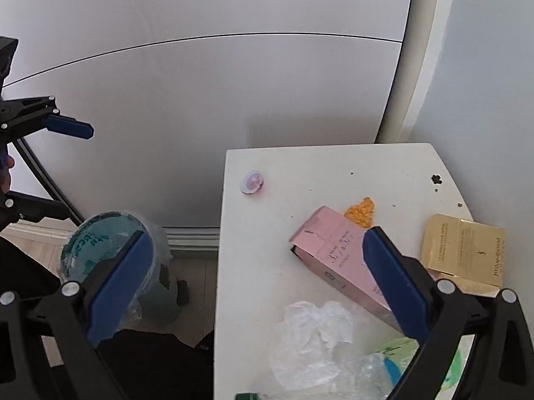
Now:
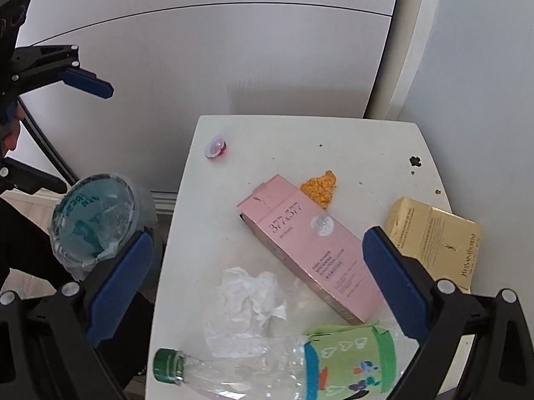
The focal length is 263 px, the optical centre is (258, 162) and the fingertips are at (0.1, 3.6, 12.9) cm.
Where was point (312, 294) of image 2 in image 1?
[370, 316]
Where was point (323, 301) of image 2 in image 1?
[381, 320]
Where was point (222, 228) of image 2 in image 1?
[273, 264]
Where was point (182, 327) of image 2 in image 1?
[248, 368]
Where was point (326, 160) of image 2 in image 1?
[360, 187]
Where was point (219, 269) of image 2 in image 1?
[278, 305]
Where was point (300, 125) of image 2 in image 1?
[328, 154]
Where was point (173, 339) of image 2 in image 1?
[242, 382]
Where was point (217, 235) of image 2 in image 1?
[269, 271]
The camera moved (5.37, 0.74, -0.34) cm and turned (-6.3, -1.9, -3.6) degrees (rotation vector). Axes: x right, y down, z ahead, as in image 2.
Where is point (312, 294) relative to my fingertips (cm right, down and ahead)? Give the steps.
Same point in image 1: (370, 316)
Lens distortion: too large to triangulate
Depth by eye ≈ 22.2 cm
Right of the camera ≈ 5.1 cm
Down from the camera ≈ 12.4 cm
From the fingertips = (right, down, depth) - fingertips = (5.1, 12.4, 22.2) - (0.1, 3.6, 12.9) = (5.0, 8.8, 9.3) cm
Between the fingers? no
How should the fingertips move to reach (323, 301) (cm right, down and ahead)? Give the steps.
Same point in image 1: (381, 320)
Lens distortion: too large to triangulate
Depth by eye ≈ 21.9 cm
Right of the camera ≈ 6.2 cm
Down from the camera ≈ 13.1 cm
From the fingertips = (right, down, depth) - fingertips = (6.2, 13.1, 21.9) - (0.1, 3.6, 12.9) = (6.1, 9.5, 9.0) cm
Between the fingers? no
